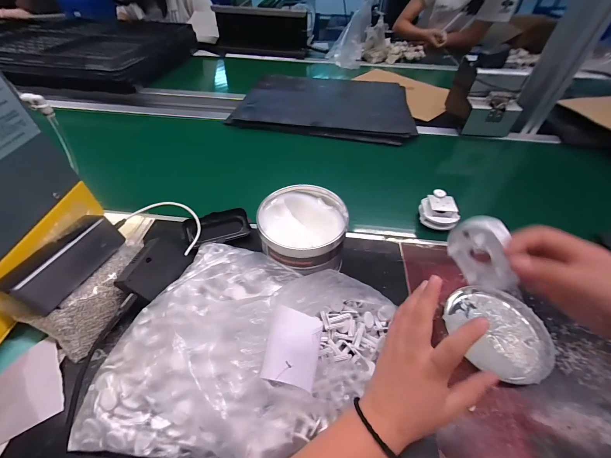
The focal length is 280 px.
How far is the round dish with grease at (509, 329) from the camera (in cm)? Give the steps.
Edge pixels: (450, 294), (547, 376)
True size ≈ 17.2 cm
Size in the image = √((547 − 450)² + (376 − 294)²) = 127 px
Depth = focal length × true size / size in the image = 280 × 17.2 / 127 = 37.9 cm
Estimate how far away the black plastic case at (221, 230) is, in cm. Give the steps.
Edge pixels: (185, 236), (248, 219)
True size ≈ 11.2 cm
Size in the image = √((248 − 185)² + (236 − 219)²) = 65 px
Depth = focal length × true size / size in the image = 280 × 11.2 / 65 = 48.2 cm
